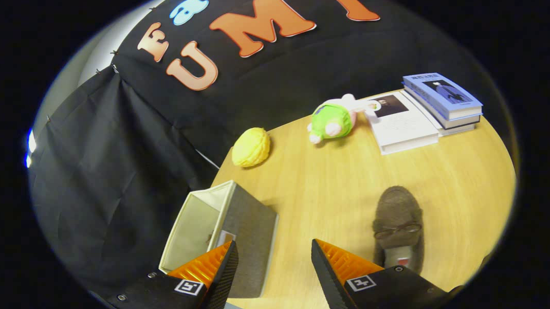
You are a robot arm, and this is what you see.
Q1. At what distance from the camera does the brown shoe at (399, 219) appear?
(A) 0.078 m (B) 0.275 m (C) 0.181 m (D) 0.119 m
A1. (C) 0.181 m

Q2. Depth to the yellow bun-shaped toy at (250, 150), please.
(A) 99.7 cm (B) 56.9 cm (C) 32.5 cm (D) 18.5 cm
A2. (B) 56.9 cm

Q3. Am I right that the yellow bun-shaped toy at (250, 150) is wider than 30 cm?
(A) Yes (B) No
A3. (B) No

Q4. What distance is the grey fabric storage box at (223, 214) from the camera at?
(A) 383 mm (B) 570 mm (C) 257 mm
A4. (C) 257 mm

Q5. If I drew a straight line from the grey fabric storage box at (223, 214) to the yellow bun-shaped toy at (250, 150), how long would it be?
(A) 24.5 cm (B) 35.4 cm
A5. (B) 35.4 cm

